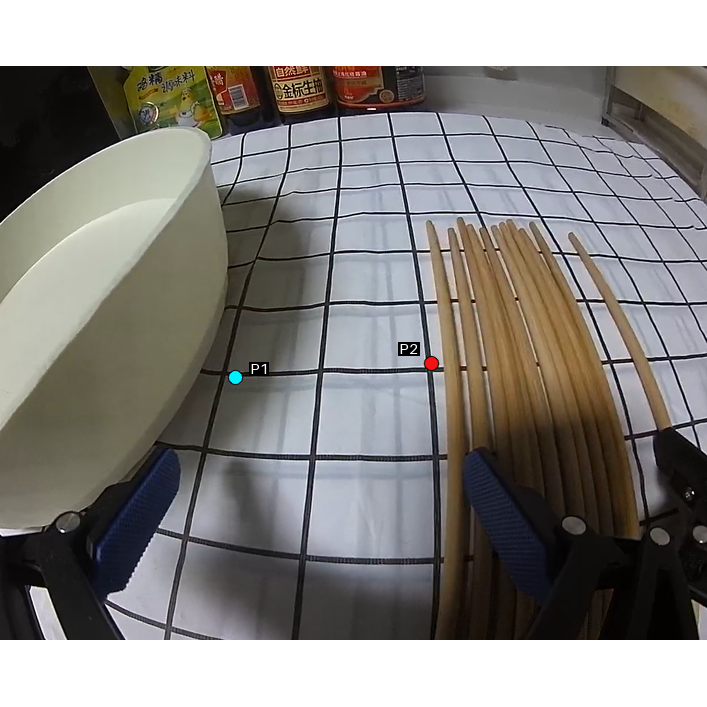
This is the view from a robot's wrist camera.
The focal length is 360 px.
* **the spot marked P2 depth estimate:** 150mm
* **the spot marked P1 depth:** 156mm
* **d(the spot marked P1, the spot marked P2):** 88mm
